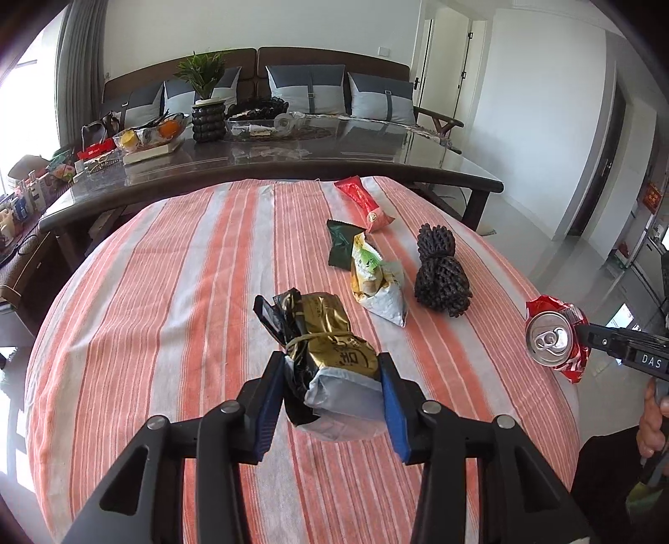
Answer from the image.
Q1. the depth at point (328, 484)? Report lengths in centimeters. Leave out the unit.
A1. 12.7

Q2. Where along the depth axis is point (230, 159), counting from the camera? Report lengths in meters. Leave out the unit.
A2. 0.453

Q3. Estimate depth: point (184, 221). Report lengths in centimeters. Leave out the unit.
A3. 31.4

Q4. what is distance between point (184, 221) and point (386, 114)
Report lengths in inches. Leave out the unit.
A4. 73.2

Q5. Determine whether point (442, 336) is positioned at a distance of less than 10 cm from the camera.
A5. Nope

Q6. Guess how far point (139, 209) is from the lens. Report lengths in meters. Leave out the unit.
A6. 0.384

